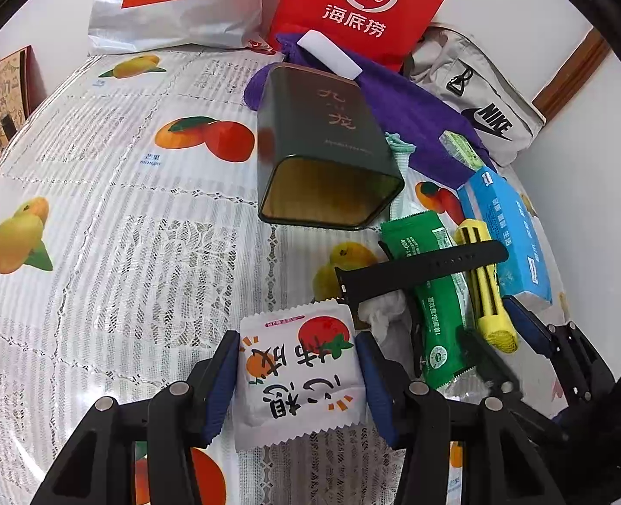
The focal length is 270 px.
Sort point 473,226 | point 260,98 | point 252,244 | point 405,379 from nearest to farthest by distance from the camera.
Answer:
point 405,379, point 252,244, point 473,226, point 260,98

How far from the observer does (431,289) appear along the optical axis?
0.163 meters

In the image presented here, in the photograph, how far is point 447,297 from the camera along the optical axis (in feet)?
0.528

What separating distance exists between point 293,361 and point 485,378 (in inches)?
4.70

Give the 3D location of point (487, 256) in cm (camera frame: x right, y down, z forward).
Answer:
(13.0, 0.1, 16.3)

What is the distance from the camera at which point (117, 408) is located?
5.6cm

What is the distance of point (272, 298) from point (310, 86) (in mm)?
147

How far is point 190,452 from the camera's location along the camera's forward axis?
0.169 ft

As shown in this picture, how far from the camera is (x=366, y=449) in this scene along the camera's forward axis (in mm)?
124

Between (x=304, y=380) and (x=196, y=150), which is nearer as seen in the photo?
(x=304, y=380)

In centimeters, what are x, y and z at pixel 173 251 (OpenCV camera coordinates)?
(-8.0, -0.1, 14.1)

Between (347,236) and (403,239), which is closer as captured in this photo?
(403,239)

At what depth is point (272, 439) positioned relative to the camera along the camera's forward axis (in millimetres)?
83

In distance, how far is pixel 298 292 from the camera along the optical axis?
0.158m

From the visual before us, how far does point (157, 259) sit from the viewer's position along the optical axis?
0.444 feet

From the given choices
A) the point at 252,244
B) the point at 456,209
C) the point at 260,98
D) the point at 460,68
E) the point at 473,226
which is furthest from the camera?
the point at 460,68

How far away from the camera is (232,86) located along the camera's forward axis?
0.776 ft

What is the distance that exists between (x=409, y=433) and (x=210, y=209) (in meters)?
0.161

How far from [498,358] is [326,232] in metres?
0.144

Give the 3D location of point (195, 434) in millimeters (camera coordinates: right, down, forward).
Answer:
(-32, 51, 57)

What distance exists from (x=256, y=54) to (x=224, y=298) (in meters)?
0.343

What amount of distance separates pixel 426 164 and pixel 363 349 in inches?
9.37

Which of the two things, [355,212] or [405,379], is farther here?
[355,212]
